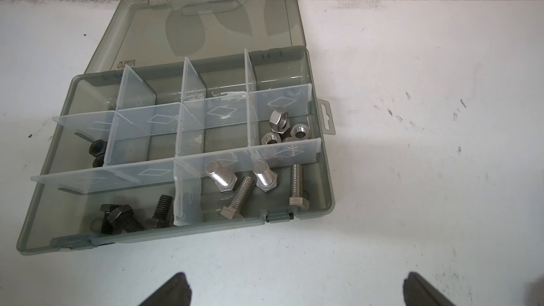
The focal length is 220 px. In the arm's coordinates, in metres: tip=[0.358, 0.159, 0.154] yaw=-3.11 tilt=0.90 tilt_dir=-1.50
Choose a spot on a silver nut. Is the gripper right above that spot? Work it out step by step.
Silver nut: pixel (279, 117)
Where the gripper would land: (301, 280)
Gap right in the image ~ -0.023 m
Gap up in the image ~ 0.160 m
Image right, in the arm's axes = (cos(yaw), sin(yaw)) = (cos(-3.11), sin(-3.11)) = (-1.000, -0.032)
Image up, in the arm's axes = (-sin(yaw), cos(yaw)) = (0.032, -1.000)
Move = gap right * image right + gap up * image up = -0.023 * (-1.000, -0.032) + 0.160 * (0.032, -1.000) = (0.028, -0.159) m
Target = tip + move = (0.358, 0.159) + (0.028, -0.159) = (0.386, 0.000) m
Distance to move = sqrt(0.028**2 + (-0.159)**2) = 0.161 m
Lined up (within 0.02 m)? 0.161 >= 0.02, so no
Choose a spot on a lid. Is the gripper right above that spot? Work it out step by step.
Lid: pixel (206, 21)
Where the gripper would land: (301, 280)
Gap right in the image ~ -0.160 m
Gap up in the image ~ 0.371 m
Image right, in the arm's axes = (cos(yaw), sin(yaw)) = (cos(-3.11), sin(-3.11)) = (-1.000, -0.032)
Image up, in the arm's axes = (-sin(yaw), cos(yaw)) = (0.032, -1.000)
Move = gap right * image right + gap up * image up = -0.160 * (-1.000, -0.032) + 0.371 * (0.032, -1.000) = (0.172, -0.366) m
Target = tip + move = (0.358, 0.159) + (0.172, -0.366) = (0.530, -0.207) m
Distance to move = sqrt(0.172**2 + (-0.366)**2) = 0.404 m
Lined up (within 0.02 m)? 0.404 >= 0.02, so no
